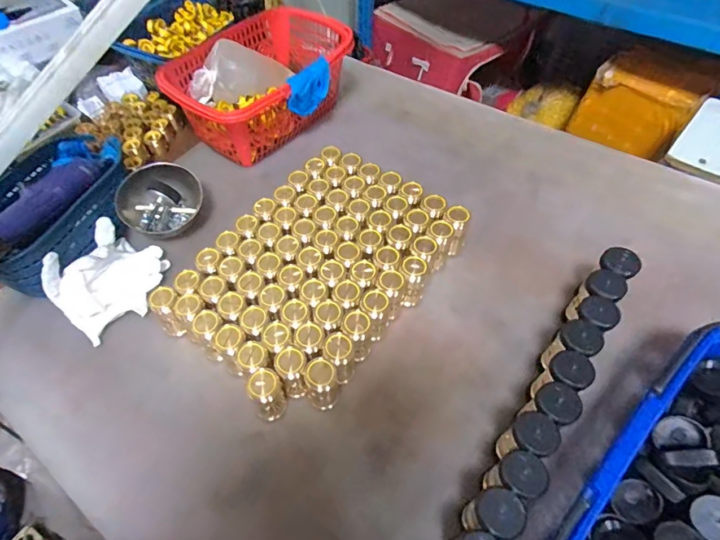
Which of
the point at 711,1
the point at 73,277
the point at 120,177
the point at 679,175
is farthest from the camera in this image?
the point at 711,1

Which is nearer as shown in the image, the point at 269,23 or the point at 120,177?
the point at 120,177

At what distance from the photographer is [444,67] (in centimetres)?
142.1

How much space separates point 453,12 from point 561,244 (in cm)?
127.6

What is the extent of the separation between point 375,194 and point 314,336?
0.212 metres

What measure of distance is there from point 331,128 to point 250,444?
0.498 m

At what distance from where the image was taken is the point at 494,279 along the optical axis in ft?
1.782

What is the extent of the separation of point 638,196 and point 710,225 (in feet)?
0.274

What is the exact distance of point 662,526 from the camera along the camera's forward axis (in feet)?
1.136

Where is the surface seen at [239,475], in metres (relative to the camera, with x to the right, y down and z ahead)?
(-0.120, 0.202, 0.410)

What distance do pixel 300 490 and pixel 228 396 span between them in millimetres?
121

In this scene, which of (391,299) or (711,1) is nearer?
(391,299)

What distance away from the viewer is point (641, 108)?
3.821 ft

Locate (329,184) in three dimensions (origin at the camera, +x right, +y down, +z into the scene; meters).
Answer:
(-0.041, -0.110, 0.554)

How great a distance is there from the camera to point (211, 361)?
1.542 feet

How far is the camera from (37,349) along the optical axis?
1.575 feet

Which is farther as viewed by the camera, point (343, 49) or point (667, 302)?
point (343, 49)

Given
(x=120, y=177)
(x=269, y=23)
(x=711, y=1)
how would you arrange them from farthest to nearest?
(x=711, y=1) > (x=269, y=23) > (x=120, y=177)

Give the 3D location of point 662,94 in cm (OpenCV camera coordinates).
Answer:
(74.5, -43.5, 114.0)

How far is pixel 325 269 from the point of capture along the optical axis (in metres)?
0.470

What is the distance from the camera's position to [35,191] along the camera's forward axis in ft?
1.532

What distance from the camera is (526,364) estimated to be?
47.5 centimetres

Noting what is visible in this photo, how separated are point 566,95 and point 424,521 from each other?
1.455m
